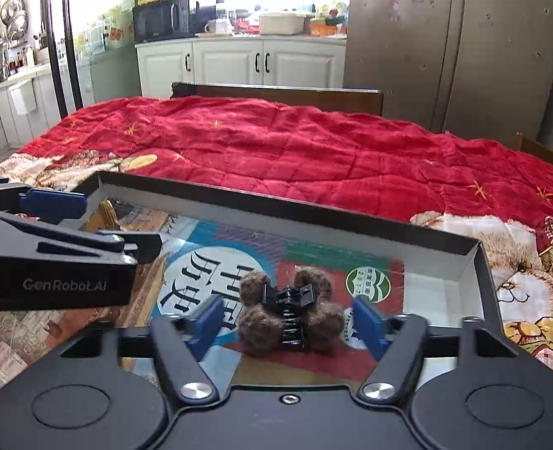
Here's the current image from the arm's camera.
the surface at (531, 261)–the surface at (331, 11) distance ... 1.72m.
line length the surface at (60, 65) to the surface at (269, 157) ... 1.77m.
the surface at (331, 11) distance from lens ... 1.42m.
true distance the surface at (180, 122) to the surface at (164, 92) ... 1.67m.
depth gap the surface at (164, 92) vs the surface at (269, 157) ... 1.47m.
